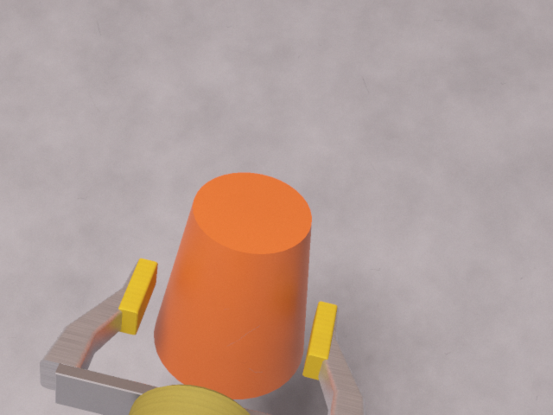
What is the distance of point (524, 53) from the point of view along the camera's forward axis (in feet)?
2.647

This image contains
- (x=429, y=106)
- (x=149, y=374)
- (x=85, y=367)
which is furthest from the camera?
(x=429, y=106)

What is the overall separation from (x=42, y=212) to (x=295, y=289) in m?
0.381

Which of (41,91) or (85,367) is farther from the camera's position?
(41,91)

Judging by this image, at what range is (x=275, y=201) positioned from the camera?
1.436ft

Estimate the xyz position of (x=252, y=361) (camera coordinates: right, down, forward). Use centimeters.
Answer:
(-1.2, 7.5, 44.8)

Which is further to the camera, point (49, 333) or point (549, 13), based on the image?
point (549, 13)

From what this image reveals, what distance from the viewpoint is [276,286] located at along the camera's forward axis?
0.425 m

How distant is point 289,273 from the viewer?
0.425 metres

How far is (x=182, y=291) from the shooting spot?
1.443ft

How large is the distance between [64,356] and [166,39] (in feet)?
1.582

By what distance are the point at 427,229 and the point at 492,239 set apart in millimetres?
51

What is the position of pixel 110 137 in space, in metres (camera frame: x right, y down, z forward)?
(-0.141, -0.060, 0.787)

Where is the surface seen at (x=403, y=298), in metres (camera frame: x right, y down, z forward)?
(0.098, 0.070, 0.714)

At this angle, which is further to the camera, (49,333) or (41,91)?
(41,91)

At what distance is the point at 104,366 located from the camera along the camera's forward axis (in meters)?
0.700

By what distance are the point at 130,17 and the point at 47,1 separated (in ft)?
0.266

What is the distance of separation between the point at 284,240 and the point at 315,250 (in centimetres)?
31.8

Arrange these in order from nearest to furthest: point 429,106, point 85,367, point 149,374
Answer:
point 85,367
point 149,374
point 429,106

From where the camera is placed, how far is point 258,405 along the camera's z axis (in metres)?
0.683

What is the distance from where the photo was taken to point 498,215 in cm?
74.1

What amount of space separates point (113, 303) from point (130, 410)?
0.194 ft

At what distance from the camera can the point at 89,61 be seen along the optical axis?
82.1cm
